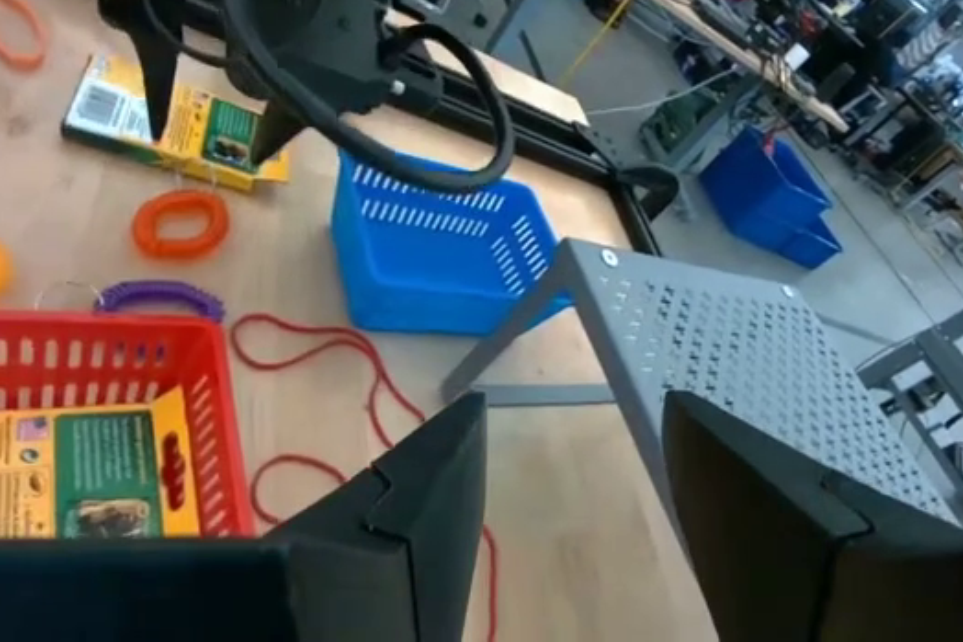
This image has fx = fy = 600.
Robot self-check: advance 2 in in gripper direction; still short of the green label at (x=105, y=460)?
yes
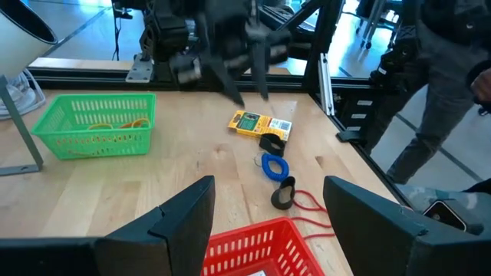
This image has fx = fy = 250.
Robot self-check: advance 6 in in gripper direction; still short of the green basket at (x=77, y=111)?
yes
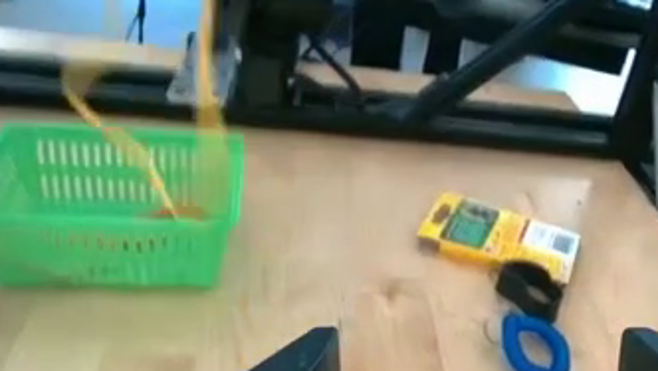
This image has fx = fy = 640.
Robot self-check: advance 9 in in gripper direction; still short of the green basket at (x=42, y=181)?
yes
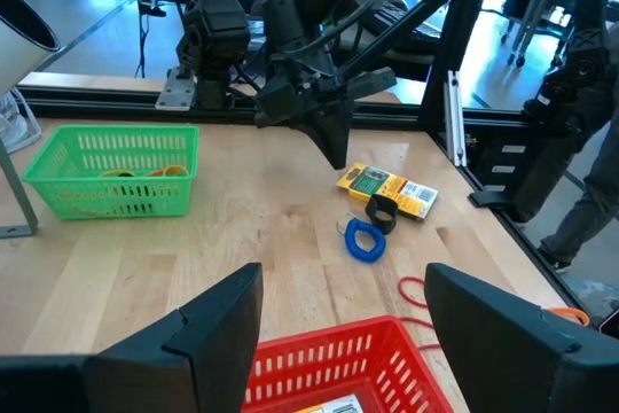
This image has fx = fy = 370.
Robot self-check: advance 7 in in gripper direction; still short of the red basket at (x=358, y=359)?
no
